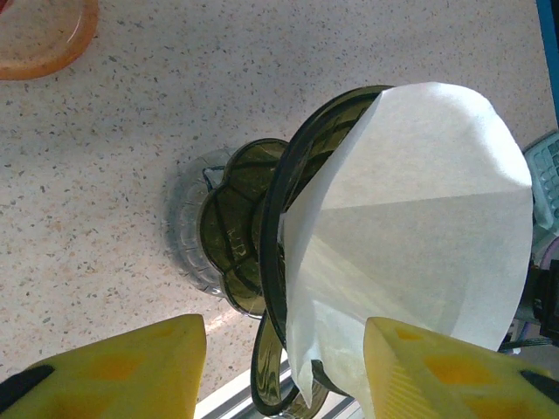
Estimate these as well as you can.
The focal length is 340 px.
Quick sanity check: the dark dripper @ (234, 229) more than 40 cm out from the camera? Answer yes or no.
no

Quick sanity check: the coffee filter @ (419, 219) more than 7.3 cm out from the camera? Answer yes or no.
yes

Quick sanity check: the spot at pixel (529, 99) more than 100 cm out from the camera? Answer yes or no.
no

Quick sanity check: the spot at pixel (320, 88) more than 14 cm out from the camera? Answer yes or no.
yes

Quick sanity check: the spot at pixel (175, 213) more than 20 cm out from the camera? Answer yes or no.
yes

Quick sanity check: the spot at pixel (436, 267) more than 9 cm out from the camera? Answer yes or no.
yes

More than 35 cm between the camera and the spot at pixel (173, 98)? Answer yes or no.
no

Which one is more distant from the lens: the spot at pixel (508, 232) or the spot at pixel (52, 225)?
the spot at pixel (52, 225)

